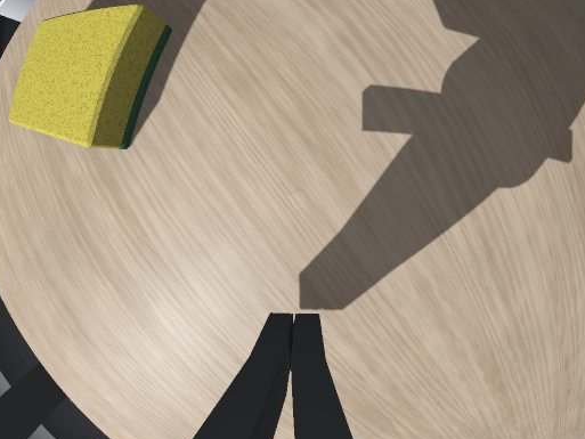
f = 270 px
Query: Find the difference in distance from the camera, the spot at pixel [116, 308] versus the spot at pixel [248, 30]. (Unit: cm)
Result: Around 3.3 cm, I think.
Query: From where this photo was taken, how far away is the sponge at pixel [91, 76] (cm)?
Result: I'd say 8.4 cm.
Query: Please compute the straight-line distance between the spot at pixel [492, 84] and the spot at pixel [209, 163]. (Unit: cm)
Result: ~14.3 cm
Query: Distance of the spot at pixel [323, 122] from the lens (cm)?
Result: About 10.8 cm.
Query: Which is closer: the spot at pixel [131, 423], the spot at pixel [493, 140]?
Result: The spot at pixel [493, 140] is closer.
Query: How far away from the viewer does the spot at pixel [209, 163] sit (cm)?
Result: Approximately 11.6 cm.
